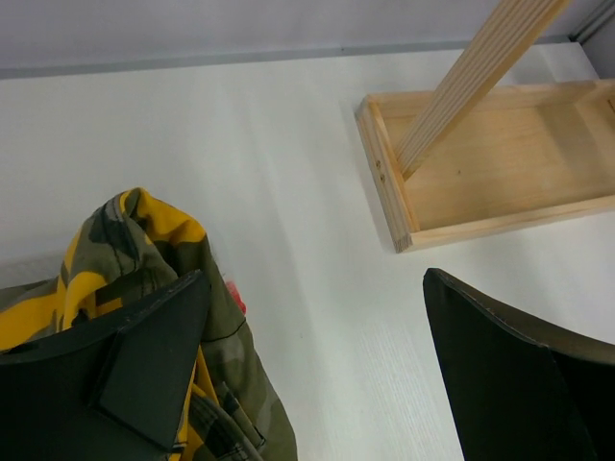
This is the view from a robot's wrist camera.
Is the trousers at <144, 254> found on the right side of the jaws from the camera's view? no
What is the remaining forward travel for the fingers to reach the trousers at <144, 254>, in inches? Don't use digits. one inch
